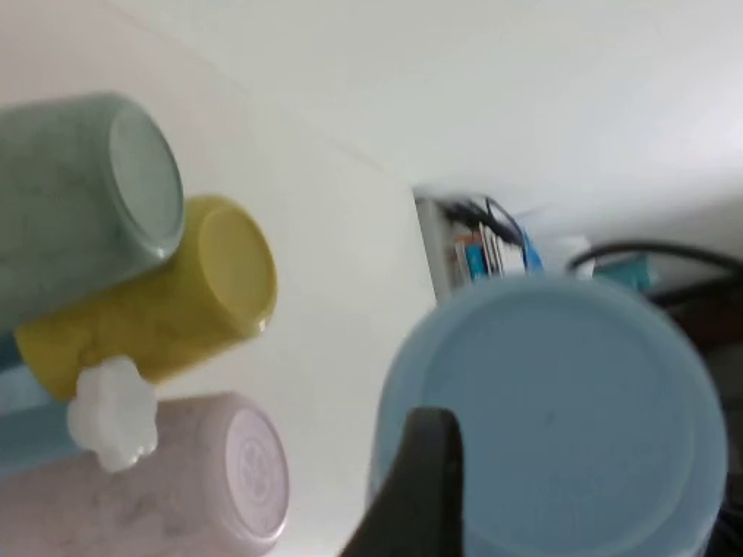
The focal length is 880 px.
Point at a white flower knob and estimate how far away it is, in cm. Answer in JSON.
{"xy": [113, 412], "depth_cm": 26.0}
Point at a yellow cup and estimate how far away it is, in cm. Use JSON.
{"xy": [160, 304], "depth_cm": 32.2}
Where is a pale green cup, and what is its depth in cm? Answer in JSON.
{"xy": [30, 213], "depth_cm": 27.4}
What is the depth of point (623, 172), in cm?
115.6
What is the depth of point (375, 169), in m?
1.03
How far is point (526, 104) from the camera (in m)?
0.88
